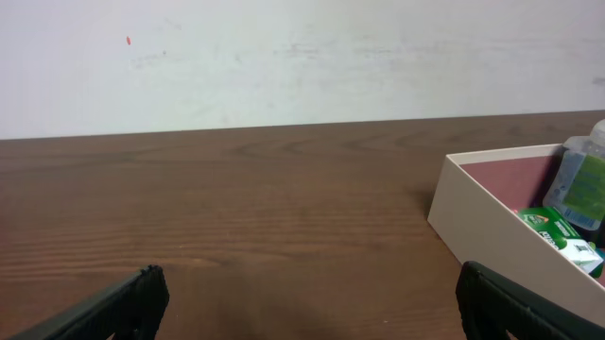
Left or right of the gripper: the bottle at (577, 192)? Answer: For the bottle at (577, 192), it's right.
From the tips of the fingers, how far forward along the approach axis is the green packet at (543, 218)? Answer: Looks like 8 inches.
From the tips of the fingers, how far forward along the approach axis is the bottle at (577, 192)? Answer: Looks like 8 inches.
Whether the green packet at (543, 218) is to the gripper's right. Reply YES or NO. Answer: YES
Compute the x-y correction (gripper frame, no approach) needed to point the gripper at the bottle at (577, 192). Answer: Shift 11 inches right and 4 inches down.
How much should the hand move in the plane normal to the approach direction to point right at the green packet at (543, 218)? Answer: Shift 10 inches right and 5 inches down.
